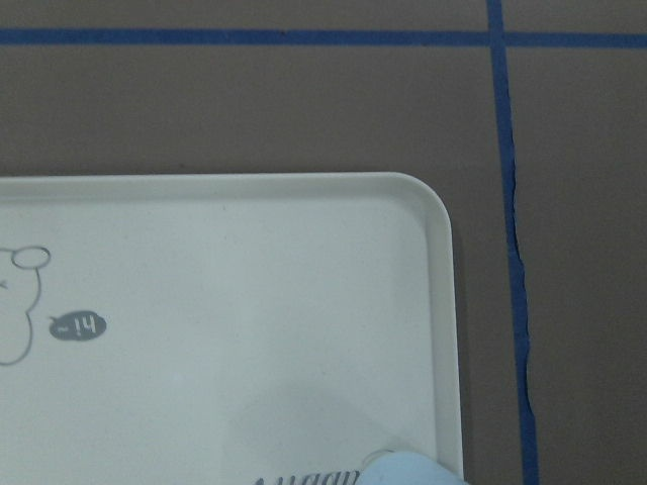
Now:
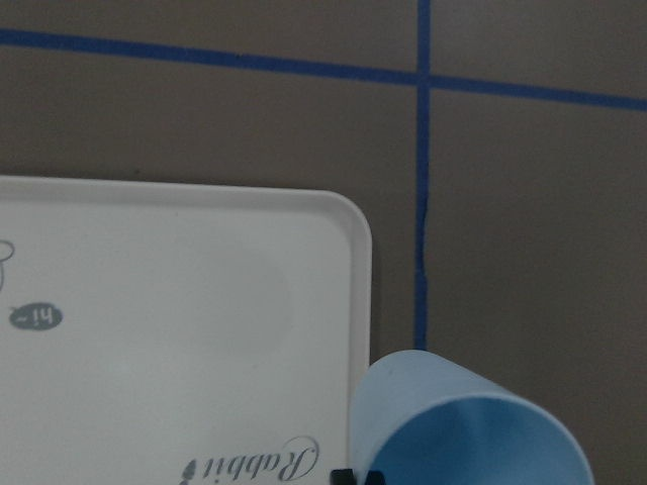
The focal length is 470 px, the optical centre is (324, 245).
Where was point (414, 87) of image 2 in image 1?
[488, 48]
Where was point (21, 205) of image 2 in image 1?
[58, 203]
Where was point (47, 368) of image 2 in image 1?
[91, 384]
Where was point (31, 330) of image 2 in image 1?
[74, 341]
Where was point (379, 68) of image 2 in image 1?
[446, 27]
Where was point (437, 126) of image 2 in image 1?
[517, 90]
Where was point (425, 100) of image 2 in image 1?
[501, 61]
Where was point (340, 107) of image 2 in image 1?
[403, 75]
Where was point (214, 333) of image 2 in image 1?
[275, 339]
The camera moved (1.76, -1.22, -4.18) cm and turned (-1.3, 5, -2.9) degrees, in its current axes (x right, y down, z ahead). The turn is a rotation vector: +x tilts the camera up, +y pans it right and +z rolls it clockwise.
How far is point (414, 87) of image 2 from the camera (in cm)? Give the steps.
Match in image 1: (488, 48)
Lens distortion: small
Corrected for the turn = (488, 48) rotated by (1.3, -5, 2.9) degrees = (454, 48)
Parallax in x = 454 - 414 = 40 px
Pixels from centre = 454 - 324 = 130 px
Depth = (focal length · move right - pixels from centre · move ahead) / parallax = (470 · 1.76 - 130 · (-4.18)) / 40 = (827.2 - (-543.4)) / 40 = 1370.6 / 40 = 34.3 cm
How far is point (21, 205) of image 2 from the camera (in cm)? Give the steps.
Match in image 1: (58, 203)
Lens distortion: small
Corrected for the turn = (58, 203) rotated by (1.3, -5, 2.9) degrees = (3, 174)
Parallax in y = 174 - 205 = -31 px
Pixels from centre = 174 - 245 = -71 px
Depth = (focal length · move down - pixels from centre · move ahead) / parallax = (470 · (-1.22) - (-71) · (-4.18)) / (-31) = (-573.4 - 296.78) / (-31) = -870.18 / (-31) = 28.1 cm
